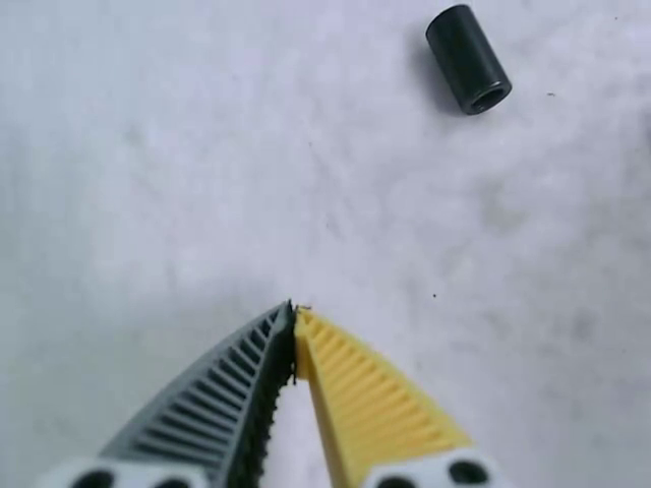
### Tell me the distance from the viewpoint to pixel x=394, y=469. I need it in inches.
3.0 inches.

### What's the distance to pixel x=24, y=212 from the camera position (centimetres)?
16.3 centimetres.

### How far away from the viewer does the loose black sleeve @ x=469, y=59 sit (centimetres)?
16.1 centimetres.

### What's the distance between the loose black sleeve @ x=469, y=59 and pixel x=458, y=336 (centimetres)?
9.5 centimetres.

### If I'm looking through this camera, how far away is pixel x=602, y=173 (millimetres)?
165 millimetres.

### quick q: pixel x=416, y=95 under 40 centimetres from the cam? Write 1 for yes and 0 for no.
1

